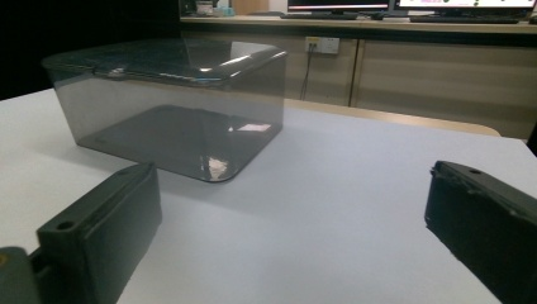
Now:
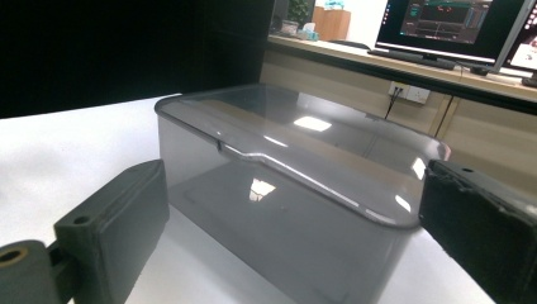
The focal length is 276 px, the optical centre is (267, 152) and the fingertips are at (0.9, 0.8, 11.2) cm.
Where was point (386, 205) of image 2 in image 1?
[213, 73]
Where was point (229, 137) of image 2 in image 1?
[100, 64]
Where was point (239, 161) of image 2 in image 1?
[113, 83]
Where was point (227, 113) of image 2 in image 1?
[104, 56]
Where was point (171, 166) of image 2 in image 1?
[76, 119]
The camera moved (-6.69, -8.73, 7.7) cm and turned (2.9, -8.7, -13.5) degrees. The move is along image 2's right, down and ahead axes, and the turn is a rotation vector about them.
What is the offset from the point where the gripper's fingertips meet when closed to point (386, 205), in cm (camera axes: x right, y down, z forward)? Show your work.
In image 1: (213, 73)
Lens distortion: small
Without the rotation = (213, 73) rotated by (-2.9, 8.7, 13.5) degrees = (273, 83)
Shift in y = 83 - 205 = -122 px
Pixels from centre = 83 - 152 = -69 px
Depth = (focal length · move down - pixels from centre · move ahead) / shift = (276 · (-8.73) - (-69) · 7.7) / (-122) = (-2409.48 - (-531.3)) / (-122) = -1878.18 / (-122) = 15.4 cm
Right of the camera = (x - centre x) · depth / focal length = (386 - 267) · 15.4 / 276 = 6.6 cm
Down from the camera = (y - centre y) · depth / focal length = (205 - 152) · 15.4 / 276 = 3.0 cm
From the fingertips = (right, down, depth) - fingertips = (6.6, 3.0, 15.4) - (0.9, 0.8, 11.2) = (5.7, 2.2, 4.2) cm
Between the fingers? no
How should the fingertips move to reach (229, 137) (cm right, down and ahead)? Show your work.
In image 1: (100, 64)
Lens distortion: small
Without the rotation = (100, 64) rotated by (-2.9, 8.7, 13.5) degrees = (175, 56)
Shift in y = 56 - 137 = -81 px
Pixels from centre = 56 - 152 = -96 px
Depth = (focal length · move down - pixels from centre · move ahead) / shift = (276 · (-8.73) - (-96) · 7.7) / (-81) = (-2409.48 - (-739.2)) / (-81) = -1670.28 / (-81) = 20.6 cm
Right of the camera = (x - centre x) · depth / focal length = (229 - 267) · 20.6 / 276 = -2.8 cm
Down from the camera = (y - centre y) · depth / focal length = (137 - 152) · 20.6 / 276 = -1.1 cm
From the fingertips = (right, down, depth) - fingertips = (-2.8, -1.1, 20.6) - (0.9, 0.8, 11.2) = (-3.7, -1.9, 9.4) cm
Between the fingers? no
